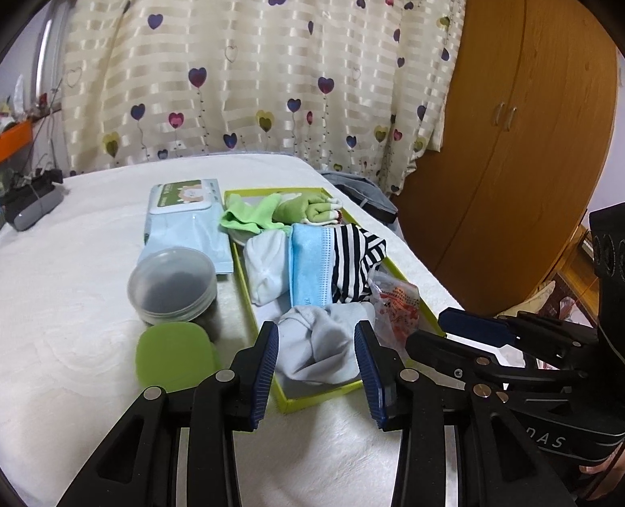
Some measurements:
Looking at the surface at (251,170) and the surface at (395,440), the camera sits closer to the surface at (395,440).
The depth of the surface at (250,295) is 206 mm.
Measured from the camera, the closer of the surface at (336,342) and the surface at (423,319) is the surface at (336,342).
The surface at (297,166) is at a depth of 534 mm.
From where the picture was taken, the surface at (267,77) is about 601 mm away.
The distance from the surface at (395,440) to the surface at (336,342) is 100 mm.
